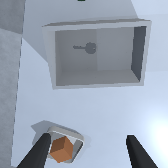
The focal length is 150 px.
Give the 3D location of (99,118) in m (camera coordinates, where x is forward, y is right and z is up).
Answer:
(0.414, 0.045, -0.095)

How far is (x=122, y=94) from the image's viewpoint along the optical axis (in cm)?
37.7

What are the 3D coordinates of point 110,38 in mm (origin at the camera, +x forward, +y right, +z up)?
(314, 56, 97)

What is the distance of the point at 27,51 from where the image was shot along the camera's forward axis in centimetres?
33.8

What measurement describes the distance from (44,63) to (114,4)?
0.19 metres

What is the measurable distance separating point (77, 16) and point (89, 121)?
0.27m

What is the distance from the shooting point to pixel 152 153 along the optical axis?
1.548ft

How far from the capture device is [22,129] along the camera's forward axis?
0.44 metres

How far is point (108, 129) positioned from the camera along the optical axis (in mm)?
432

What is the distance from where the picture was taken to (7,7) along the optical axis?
2.919 ft

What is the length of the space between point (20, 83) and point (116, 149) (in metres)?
0.35

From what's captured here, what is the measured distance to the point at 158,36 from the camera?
0.31 metres

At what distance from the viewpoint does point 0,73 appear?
1085 millimetres

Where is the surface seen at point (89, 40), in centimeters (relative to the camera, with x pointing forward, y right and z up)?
(31.8, 1.2, 9.3)

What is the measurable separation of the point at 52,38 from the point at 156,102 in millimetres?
301

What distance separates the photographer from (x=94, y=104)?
15.51 inches

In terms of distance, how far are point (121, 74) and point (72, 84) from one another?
0.11 m
